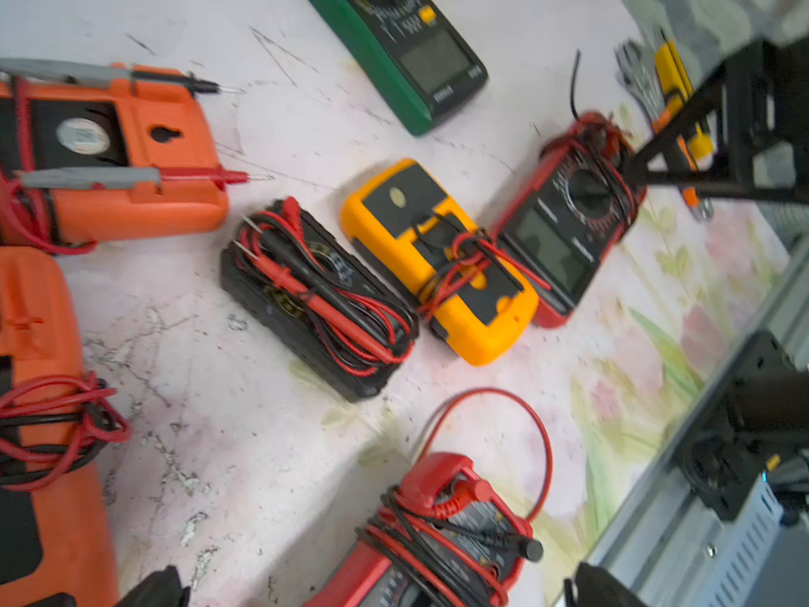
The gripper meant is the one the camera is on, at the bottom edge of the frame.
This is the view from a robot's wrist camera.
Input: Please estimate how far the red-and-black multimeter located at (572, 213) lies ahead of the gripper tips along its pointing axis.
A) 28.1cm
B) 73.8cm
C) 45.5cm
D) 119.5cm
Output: A
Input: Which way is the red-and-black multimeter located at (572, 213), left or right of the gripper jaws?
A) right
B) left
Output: A
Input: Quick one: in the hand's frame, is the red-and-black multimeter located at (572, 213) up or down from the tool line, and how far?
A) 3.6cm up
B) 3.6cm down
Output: A
